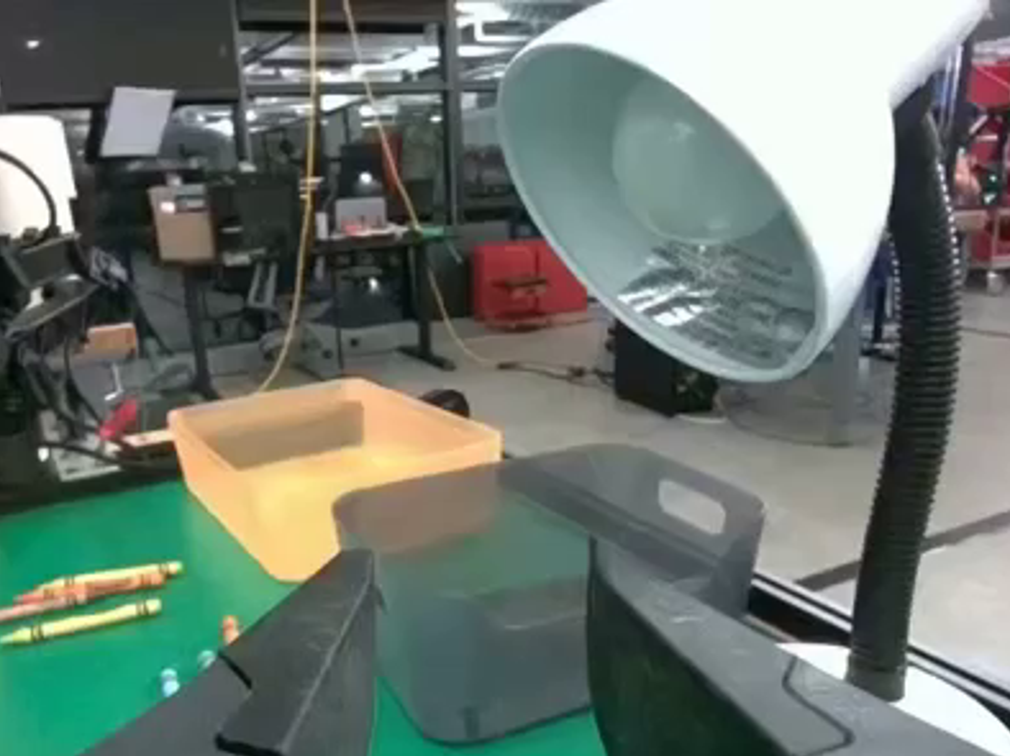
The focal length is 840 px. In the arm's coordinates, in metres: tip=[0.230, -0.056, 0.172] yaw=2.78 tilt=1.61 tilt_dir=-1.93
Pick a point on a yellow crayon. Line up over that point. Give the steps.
Yellow crayon: at (142, 611)
Where the gripper would land: below the image
Error right in the image ≈ -0.185 m
Error up in the image ≈ 0.348 m
Image right, in the arm's axes = (cos(yaw), sin(yaw)) = (cos(2.78), sin(2.78)) = (-0.935, 0.354)
Image up, in the arm's axes = (-sin(yaw), cos(yaw)) = (-0.354, -0.935)
Move = error right × image right + error up × image up = -0.185 × (-0.935, 0.354) + 0.348 × (-0.354, -0.935) = (0.050, -0.391) m
New position = tip + move = (0.230, -0.056) + (0.050, -0.391) = (0.280, -0.447) m
Length of the move = √(0.050² + (-0.391)²) = 0.394 m
Already lined up (within 0.02 m)? 0.394 ≥ 0.02, so no
